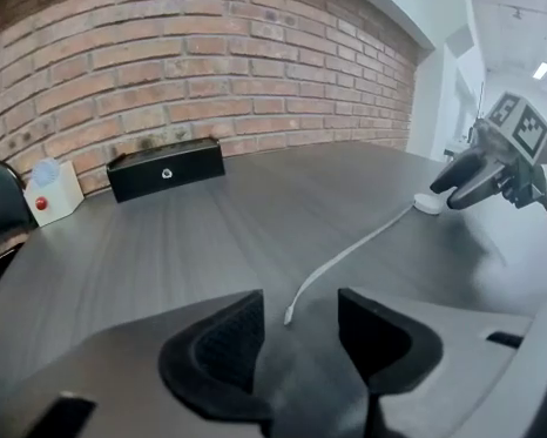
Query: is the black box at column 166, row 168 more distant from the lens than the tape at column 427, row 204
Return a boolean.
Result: true
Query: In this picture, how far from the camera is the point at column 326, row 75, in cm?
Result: 53.9 cm
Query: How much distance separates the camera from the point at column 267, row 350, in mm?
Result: 107 mm
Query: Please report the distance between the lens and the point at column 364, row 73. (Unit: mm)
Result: 600 mm
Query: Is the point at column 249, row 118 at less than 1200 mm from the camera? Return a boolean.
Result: true
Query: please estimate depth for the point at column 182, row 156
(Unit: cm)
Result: 34.3 cm
